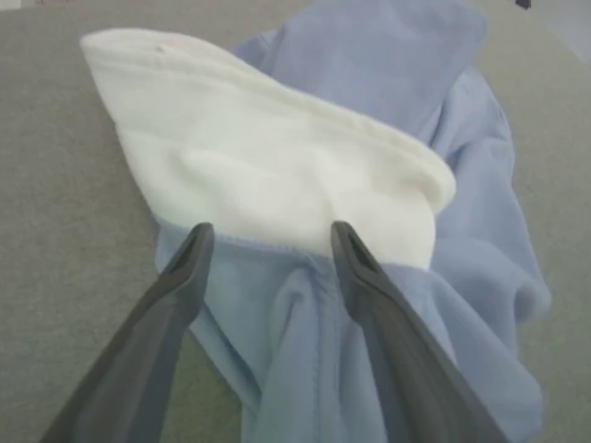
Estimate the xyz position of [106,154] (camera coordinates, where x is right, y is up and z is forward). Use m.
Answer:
(-0.105, 0.038, 0.154)

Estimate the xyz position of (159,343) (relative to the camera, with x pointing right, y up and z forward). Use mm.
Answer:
(-31, -28, 65)

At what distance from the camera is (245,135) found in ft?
0.426

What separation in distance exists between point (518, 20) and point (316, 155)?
494 mm

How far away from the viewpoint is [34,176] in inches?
5.40

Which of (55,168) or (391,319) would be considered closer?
(391,319)

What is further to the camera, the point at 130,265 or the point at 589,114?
the point at 589,114

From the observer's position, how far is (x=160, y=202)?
0.124 metres

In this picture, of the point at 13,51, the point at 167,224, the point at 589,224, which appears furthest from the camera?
the point at 589,224

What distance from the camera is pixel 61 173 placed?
142 millimetres

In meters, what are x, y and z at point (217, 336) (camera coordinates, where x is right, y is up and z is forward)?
(-0.033, -0.048, 0.124)

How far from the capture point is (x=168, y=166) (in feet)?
0.417

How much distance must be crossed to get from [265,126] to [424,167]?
6.9 centimetres

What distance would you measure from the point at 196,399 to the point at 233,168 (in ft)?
0.334

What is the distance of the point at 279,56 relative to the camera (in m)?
0.160

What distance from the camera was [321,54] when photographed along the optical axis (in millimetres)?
156

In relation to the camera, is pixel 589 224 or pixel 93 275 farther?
pixel 589 224

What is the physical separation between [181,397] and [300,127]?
0.129 metres

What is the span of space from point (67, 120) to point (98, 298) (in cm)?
10.6

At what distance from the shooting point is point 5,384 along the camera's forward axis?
10.6 cm

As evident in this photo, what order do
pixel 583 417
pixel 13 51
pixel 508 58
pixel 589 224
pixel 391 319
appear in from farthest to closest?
1. pixel 508 58
2. pixel 589 224
3. pixel 583 417
4. pixel 13 51
5. pixel 391 319

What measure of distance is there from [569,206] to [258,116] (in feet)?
0.897

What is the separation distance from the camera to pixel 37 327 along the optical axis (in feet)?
0.380
